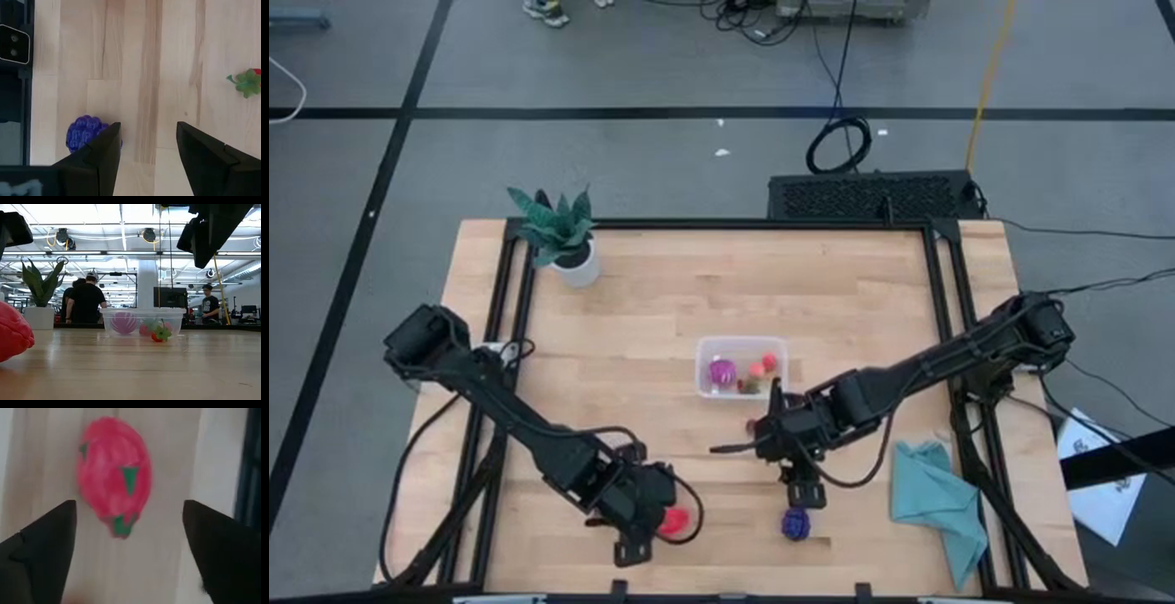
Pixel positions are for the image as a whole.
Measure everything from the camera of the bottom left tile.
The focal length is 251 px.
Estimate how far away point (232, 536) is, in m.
0.071
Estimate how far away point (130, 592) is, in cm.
19.4
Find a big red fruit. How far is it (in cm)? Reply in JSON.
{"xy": [115, 479], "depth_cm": 14.1}
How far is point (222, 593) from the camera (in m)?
0.077
